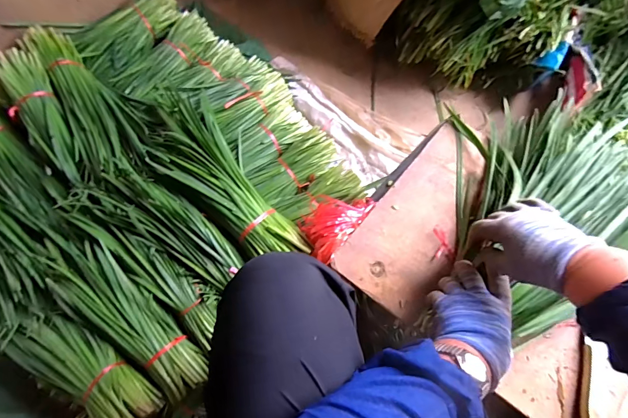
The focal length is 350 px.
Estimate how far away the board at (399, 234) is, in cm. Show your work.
Opposite edges: (470, 143), (369, 296)
Real size ≈ 29.9 cm
Size in pixels = √((470 - 369)² + (296 - 143)²) = 183 px
Depth = focal length · real size / size in pixels = 350 · 29.9 / 183 = 57.2 cm
